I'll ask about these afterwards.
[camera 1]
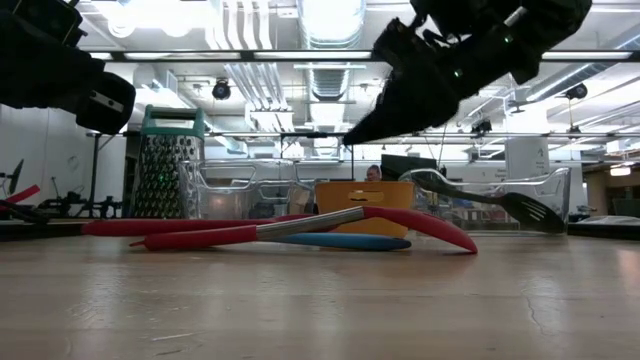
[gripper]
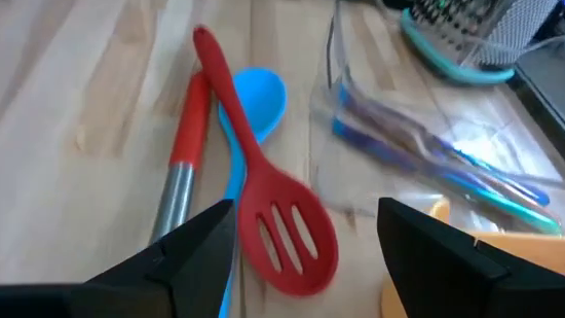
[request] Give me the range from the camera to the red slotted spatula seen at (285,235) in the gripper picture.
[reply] about 221 mm
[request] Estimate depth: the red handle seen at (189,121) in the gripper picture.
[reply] about 258 mm
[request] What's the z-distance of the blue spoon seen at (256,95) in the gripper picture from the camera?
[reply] about 292 mm
